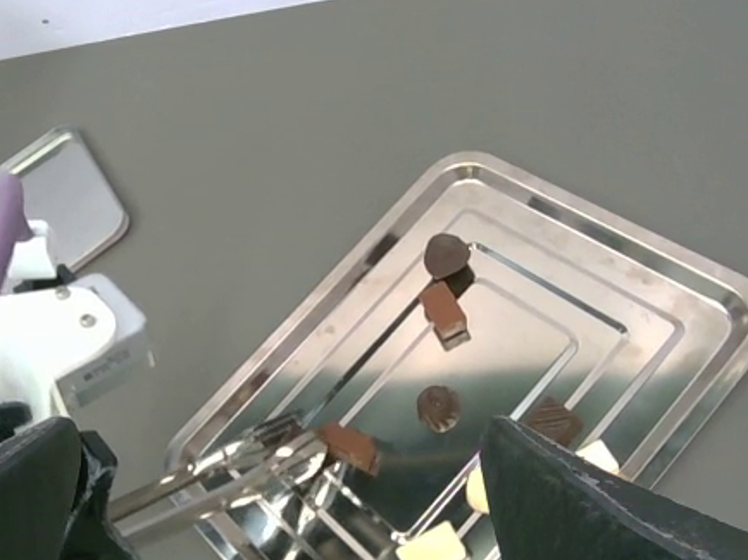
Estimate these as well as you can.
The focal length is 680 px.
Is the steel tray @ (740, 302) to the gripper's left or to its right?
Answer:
right
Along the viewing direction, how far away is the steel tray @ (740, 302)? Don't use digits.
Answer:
four hundred nine millimetres
